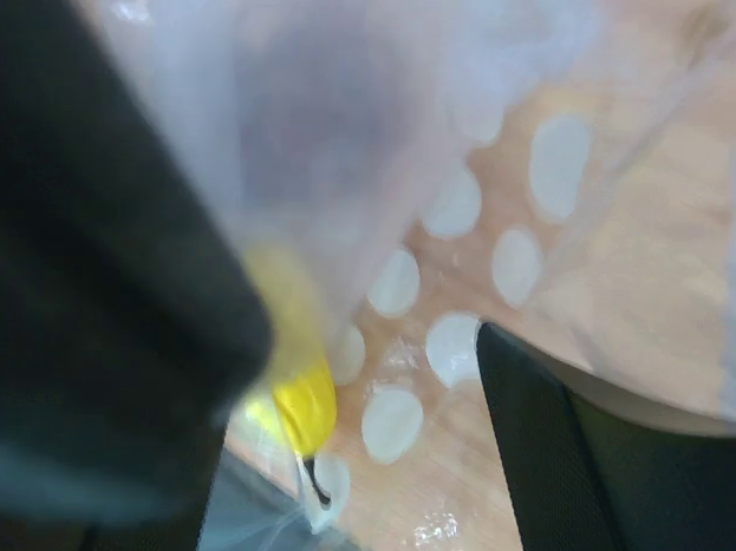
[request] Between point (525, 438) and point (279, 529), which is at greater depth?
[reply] point (279, 529)
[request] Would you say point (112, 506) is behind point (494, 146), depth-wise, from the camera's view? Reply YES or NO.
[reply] NO
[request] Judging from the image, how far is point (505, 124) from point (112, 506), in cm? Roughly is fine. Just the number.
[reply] 20
